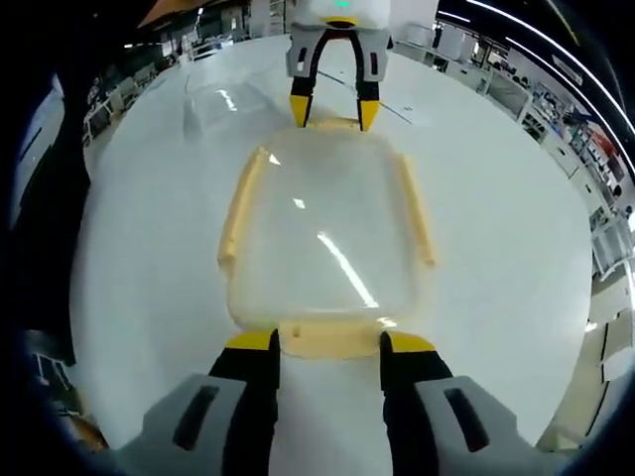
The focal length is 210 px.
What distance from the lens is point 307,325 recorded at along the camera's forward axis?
0.377 feet

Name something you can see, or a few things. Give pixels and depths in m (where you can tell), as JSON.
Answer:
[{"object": "long side latches", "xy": [241, 208], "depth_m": 0.152}, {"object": "clear plastic box", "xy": [213, 99]}]

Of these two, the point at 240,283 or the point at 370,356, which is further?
the point at 240,283

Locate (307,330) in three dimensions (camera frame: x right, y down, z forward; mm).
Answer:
(-12, 50, 111)

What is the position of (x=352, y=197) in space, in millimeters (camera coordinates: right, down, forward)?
(21, -39, 180)

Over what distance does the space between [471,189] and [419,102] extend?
0.23 metres

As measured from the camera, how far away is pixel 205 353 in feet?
0.37

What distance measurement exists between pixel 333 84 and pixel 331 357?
1.404 feet

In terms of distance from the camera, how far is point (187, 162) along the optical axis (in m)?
0.20

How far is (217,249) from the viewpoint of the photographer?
0.15m

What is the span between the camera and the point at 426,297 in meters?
0.14

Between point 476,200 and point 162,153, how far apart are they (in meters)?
0.42

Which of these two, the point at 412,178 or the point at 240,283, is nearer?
the point at 240,283

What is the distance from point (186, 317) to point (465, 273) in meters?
0.23

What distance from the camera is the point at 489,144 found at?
272mm

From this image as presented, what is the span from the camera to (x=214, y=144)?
0.714ft

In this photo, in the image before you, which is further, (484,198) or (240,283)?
(484,198)

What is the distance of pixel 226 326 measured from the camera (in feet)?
0.41
